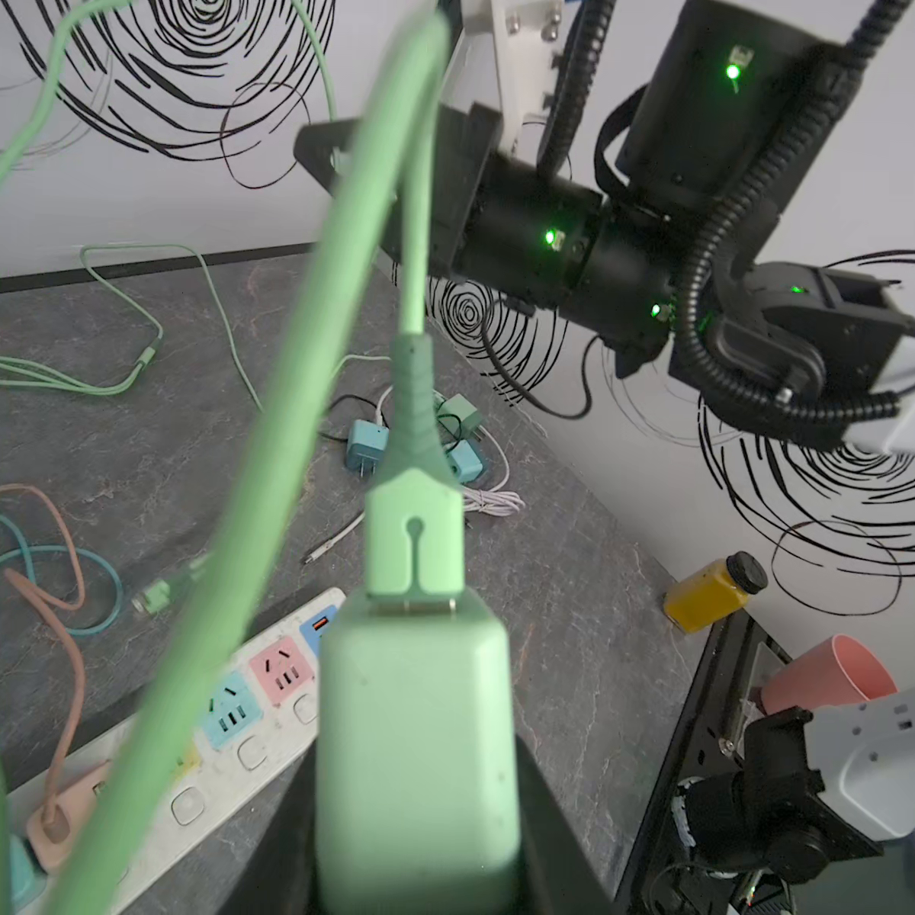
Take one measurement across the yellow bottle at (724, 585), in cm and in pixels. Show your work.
Physical size ≈ 11.2 cm
Edges: (669, 617), (760, 565)
Apparent size = sqrt((760 - 669)^2 + (617 - 565)^2) = 105 px
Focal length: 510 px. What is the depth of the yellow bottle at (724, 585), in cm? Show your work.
Distance from the camera = focal length * physical size / apparent size = 510 * 11.2 / 105 = 54.4 cm
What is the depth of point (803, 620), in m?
0.634
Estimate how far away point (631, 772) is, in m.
0.465
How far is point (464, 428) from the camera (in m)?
0.612
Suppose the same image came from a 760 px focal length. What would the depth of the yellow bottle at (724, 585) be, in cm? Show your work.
Distance from the camera = focal length * physical size / apparent size = 760 * 11.2 / 105 = 81.1 cm
